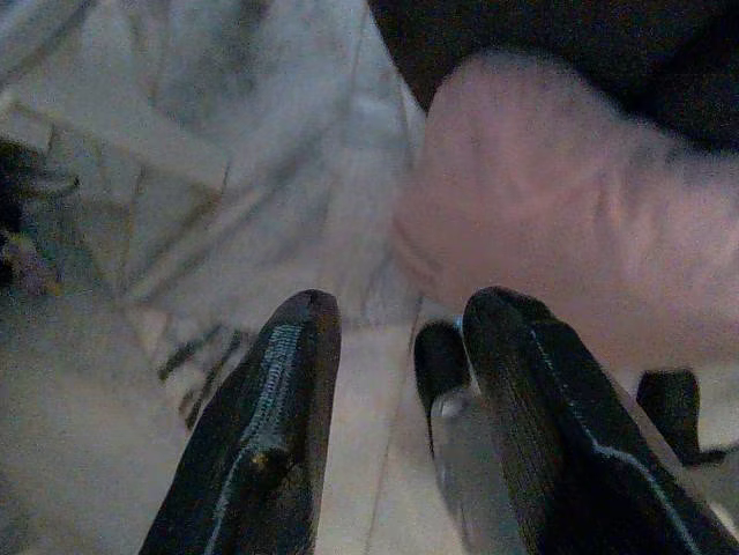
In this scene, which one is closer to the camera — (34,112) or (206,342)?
(34,112)

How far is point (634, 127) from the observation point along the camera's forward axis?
32.9 cm

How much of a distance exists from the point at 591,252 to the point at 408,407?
369 millimetres

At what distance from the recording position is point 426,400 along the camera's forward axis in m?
0.602

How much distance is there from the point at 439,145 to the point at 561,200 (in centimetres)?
9.7

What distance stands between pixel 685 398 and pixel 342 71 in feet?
2.109

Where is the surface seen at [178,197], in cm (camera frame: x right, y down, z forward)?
(-29.6, -12.2, 70.7)

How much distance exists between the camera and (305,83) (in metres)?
0.689

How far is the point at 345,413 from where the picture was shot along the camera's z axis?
64.9cm

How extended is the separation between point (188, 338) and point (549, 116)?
1.906 feet

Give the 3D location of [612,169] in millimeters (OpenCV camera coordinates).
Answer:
(164, -75, 323)

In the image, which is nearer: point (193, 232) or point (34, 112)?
point (34, 112)

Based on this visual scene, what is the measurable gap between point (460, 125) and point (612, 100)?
0.112m

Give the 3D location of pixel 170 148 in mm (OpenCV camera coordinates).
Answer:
(-237, -150, 543)

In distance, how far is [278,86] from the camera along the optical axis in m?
0.694

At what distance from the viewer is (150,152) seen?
50.9 centimetres

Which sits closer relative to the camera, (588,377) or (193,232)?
(588,377)

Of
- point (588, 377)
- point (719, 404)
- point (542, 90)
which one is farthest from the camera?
point (719, 404)

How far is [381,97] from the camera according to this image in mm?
673

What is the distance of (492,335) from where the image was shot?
0.086m

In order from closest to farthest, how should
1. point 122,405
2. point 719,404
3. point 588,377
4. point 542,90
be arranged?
1. point 588,377
2. point 542,90
3. point 719,404
4. point 122,405

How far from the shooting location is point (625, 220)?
0.328 metres

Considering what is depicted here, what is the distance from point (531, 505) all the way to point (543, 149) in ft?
0.956
